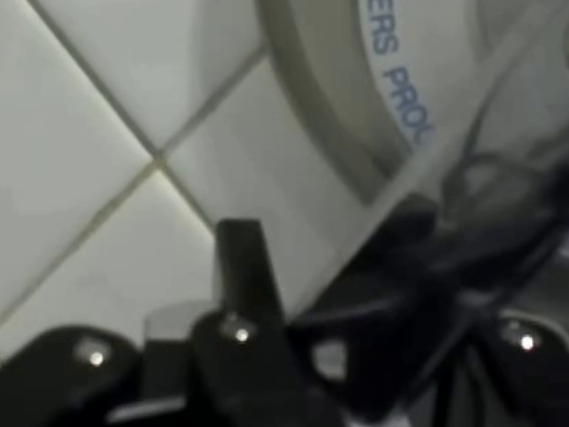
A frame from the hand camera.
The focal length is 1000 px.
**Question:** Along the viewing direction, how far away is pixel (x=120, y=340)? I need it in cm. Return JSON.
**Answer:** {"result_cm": 12.1}

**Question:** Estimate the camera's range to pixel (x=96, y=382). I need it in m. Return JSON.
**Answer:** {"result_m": 0.111}

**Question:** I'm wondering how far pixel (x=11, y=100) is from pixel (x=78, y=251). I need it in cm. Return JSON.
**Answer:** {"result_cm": 3.7}

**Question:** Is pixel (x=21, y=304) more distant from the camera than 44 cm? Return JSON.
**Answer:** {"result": false}

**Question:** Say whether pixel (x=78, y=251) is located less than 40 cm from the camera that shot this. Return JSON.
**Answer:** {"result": true}

